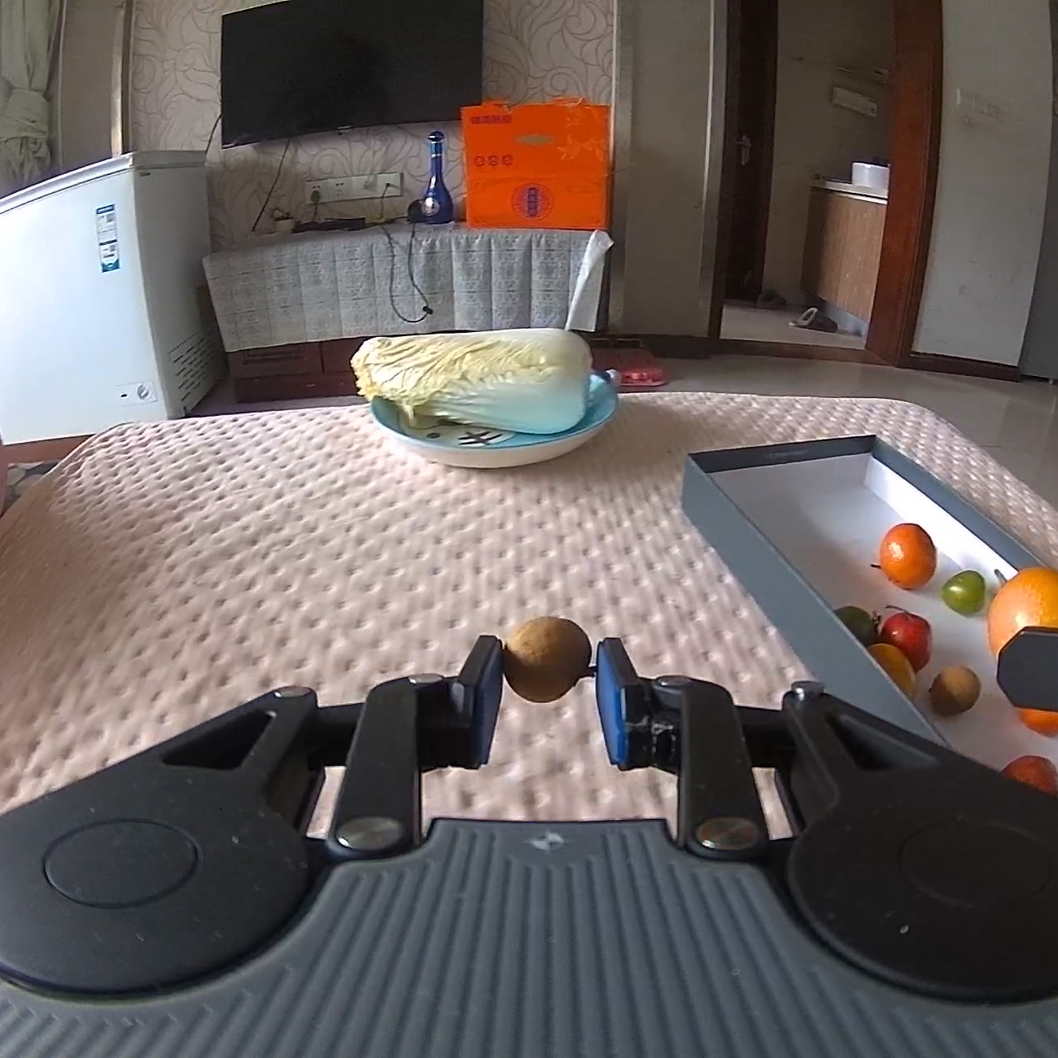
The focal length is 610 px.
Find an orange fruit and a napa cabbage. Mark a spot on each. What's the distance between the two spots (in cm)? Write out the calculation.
Orange fruit: pixel (1040, 605), depth ~ 11.0 cm
Napa cabbage: pixel (473, 377), depth ~ 46.0 cm
Difference in the image plane ~ 21.9 cm
Depth difference = 46.0 - 11.0 = 35.0 cm
Total distance = sqrt(difference in the image plane**2 + depth difference**2) = sqrt(21.9**2 + 35.0**2) = 41.3 cm
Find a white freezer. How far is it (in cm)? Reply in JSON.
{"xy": [76, 284], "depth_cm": 128.9}
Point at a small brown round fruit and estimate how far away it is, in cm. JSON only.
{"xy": [548, 659], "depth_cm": 14.4}
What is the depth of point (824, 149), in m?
2.903
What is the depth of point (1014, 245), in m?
2.084
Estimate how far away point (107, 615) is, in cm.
29.3
